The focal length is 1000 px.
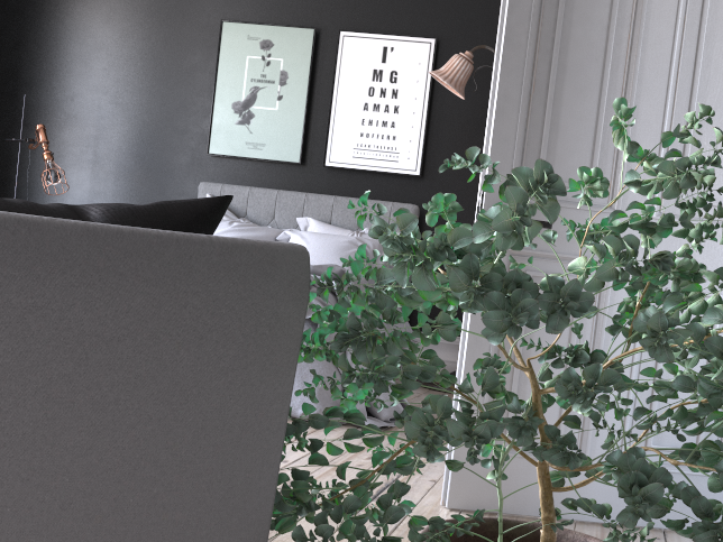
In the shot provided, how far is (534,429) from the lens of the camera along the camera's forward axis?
152 centimetres

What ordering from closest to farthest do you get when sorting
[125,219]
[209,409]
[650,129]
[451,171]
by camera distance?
[209,409] → [125,219] → [650,129] → [451,171]

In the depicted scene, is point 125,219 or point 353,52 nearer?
point 125,219

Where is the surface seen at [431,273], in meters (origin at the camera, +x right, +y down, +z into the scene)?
(0.08, 0.00, 1.14)

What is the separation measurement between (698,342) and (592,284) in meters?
0.17

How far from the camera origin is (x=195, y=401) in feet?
3.92

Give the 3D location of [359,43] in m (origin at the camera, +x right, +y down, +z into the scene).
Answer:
(-0.01, -1.77, 7.87)

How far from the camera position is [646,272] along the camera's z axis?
1.60m

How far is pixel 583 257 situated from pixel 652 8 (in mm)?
2338

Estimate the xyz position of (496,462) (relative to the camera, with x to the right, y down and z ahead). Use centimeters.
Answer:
(24, 35, 177)

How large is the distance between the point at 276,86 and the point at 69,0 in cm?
195

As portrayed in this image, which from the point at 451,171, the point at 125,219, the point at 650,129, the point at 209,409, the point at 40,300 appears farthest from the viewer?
the point at 451,171

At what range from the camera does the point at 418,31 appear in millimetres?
7810

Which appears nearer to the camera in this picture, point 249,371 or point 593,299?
point 593,299

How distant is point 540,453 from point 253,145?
266 inches

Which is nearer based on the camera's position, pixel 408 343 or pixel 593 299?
pixel 593 299

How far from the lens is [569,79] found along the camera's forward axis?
3.33 m

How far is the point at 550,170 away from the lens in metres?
1.10

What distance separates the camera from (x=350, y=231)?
24.8 ft

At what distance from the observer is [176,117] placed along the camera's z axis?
27.2 ft

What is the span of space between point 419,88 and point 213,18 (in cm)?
180

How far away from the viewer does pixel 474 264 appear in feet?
3.73

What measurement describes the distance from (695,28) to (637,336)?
6.46ft
